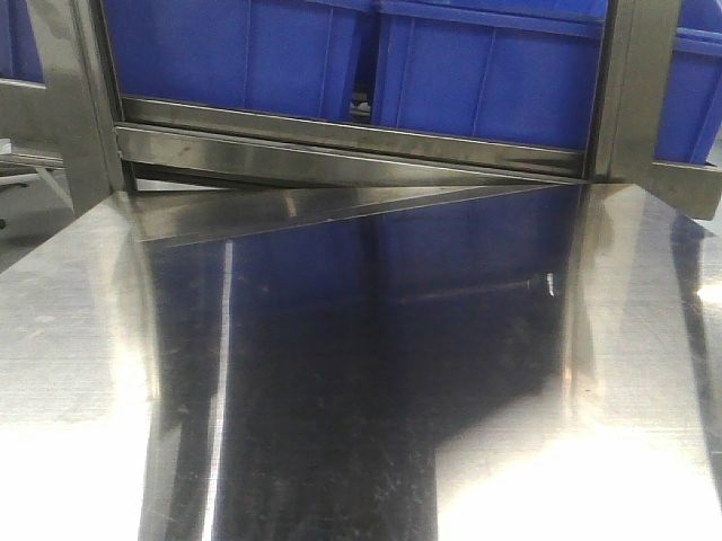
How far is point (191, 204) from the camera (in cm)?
68.2
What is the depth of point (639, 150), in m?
0.649
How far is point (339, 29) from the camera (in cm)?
70.0
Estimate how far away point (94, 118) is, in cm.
63.7
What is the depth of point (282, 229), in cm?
74.4
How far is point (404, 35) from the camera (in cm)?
68.3
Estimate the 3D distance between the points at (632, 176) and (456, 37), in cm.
27.1
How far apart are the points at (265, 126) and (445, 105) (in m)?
0.231
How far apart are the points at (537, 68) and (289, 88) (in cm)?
31.8
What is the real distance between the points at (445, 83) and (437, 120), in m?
0.045
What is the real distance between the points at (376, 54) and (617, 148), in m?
0.320
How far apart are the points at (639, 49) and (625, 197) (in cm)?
16.8
